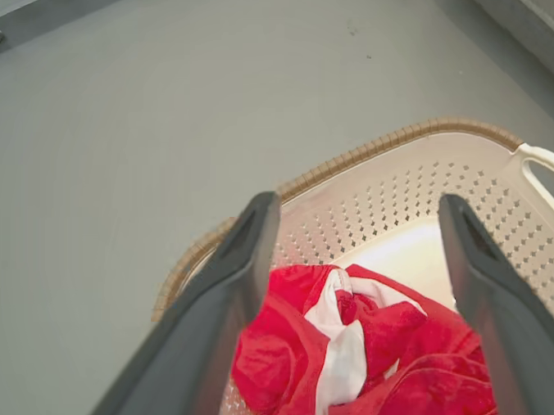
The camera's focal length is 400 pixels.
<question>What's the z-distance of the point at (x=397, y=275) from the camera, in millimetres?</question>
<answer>Roughly 390 mm.</answer>
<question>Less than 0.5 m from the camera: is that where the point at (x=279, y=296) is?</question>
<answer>Yes.</answer>
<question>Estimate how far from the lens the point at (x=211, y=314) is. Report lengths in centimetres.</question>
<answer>Estimated at 7.7 cm.</answer>
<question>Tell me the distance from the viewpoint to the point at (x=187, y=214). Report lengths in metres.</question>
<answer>The point at (x=187, y=214) sits about 0.475 m away.</answer>
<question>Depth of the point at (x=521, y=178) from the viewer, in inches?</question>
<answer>Approximately 10.9 in.</answer>
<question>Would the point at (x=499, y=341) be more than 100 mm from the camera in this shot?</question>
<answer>No.</answer>
